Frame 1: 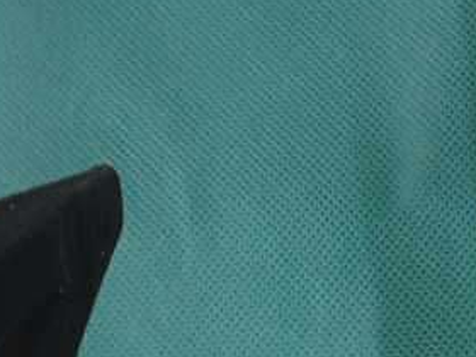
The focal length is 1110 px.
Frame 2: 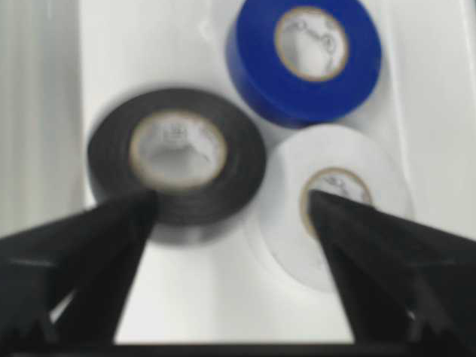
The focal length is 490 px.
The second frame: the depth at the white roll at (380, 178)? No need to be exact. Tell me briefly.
Estimated at 23 centimetres.
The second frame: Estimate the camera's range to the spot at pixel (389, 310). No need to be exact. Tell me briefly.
I'd say 12 centimetres.
